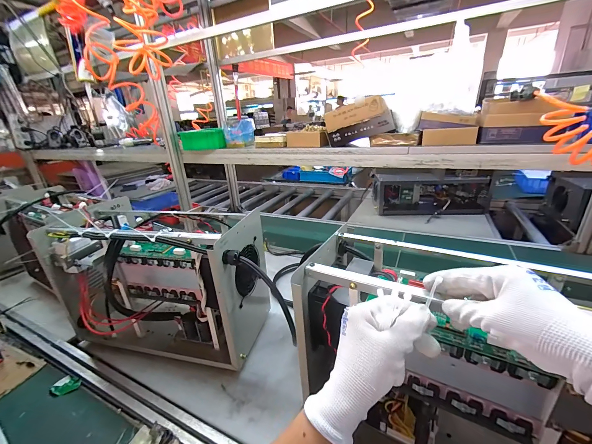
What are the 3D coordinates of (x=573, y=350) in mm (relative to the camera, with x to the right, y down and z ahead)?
(193, 90, 183)

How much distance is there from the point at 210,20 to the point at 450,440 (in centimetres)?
176.8

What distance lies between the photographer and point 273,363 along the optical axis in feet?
1.952

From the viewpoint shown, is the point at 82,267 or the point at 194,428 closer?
the point at 194,428

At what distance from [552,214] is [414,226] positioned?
24.51 inches

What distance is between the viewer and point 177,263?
1.771 feet

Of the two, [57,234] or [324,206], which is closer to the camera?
[57,234]

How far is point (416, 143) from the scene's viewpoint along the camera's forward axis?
75.9cm

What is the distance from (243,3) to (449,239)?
5.368 feet

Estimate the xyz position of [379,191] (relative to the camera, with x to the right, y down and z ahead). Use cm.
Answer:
(42.9, -15.6, 135.0)

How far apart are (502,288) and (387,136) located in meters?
0.652

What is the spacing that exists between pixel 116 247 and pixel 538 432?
2.380 ft

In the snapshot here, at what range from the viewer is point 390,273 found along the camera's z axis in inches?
14.94

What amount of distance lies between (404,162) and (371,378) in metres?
0.673

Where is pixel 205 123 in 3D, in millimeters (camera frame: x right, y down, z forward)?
(-630, -680, 1825)

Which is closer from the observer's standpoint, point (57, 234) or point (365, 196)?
point (57, 234)

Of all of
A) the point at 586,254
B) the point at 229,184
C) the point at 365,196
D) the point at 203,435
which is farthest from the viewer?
the point at 365,196

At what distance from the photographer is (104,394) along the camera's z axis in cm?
55.0

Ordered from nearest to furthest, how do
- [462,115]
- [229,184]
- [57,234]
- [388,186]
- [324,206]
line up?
1. [57,234]
2. [462,115]
3. [388,186]
4. [229,184]
5. [324,206]

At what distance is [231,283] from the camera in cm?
50.6

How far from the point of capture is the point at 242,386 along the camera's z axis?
1.784 feet

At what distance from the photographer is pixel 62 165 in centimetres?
214.3

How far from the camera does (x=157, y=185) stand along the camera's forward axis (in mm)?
2448
